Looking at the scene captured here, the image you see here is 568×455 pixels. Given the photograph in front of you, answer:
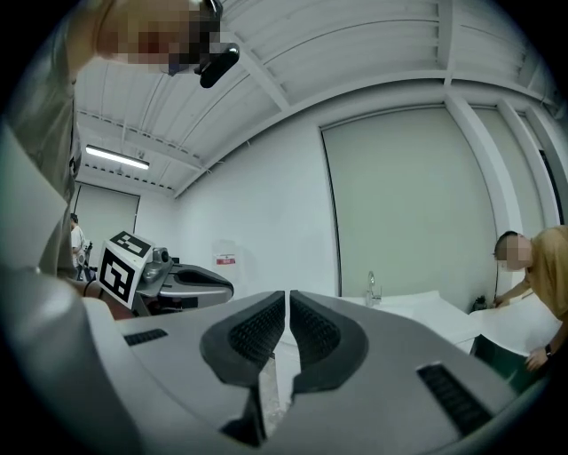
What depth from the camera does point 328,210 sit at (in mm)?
1067

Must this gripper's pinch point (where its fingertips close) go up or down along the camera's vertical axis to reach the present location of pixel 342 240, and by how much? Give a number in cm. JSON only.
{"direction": "down", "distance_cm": 7.5}

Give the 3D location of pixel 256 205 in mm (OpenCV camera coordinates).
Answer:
(-322, -225, 1488)

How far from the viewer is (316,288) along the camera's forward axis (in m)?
1.03

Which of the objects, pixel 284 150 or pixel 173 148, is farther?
pixel 173 148

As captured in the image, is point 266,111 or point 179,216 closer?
point 266,111

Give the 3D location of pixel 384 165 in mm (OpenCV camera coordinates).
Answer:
(893, -539, 990)

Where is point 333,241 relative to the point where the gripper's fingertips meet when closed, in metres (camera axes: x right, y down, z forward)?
(0.393, 0.073, 0.940)

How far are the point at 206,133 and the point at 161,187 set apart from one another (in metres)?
2.54

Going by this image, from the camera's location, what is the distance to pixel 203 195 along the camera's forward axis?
2.30 meters

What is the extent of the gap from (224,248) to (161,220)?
119.56 inches

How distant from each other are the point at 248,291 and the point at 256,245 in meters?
0.54

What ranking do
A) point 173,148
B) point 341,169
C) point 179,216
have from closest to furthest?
point 341,169 → point 173,148 → point 179,216

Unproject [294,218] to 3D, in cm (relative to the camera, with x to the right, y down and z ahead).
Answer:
(8.0, -6.8, 122.1)

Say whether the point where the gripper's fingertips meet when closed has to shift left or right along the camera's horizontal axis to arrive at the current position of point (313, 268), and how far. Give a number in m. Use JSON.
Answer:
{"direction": "right", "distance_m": 0.239}

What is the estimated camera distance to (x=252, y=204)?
5.011 ft

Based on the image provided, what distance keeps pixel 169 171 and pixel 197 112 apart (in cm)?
180.1

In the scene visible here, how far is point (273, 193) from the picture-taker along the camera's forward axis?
1384 mm

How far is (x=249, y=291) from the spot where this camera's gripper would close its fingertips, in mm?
1506

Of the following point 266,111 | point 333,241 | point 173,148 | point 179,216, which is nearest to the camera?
point 333,241

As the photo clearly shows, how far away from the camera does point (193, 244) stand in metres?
2.28

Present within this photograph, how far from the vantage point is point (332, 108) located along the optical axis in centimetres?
113.9

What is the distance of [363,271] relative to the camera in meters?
0.99

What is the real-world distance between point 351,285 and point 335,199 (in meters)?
0.78

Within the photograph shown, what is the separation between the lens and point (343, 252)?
109.8 cm

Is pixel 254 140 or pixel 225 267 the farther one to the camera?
pixel 254 140

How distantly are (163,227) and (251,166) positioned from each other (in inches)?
122.15
